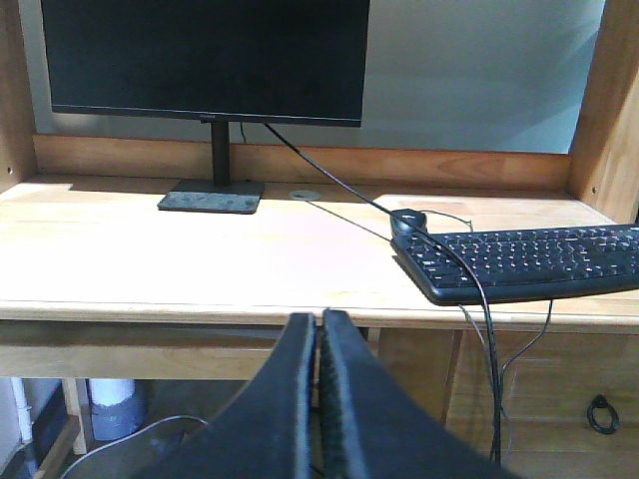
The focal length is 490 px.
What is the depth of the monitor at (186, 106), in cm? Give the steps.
Real span: about 53.2 cm
Endpoints: (52, 106), (361, 106)
Span in the image = 361 - 52 = 309 px
Distance = focal length * real span / span in the image = 490 * 53.2 / 309 = 84.4 cm
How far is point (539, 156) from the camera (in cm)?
109.2
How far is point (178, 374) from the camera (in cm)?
62.3
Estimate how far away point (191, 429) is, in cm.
140.1
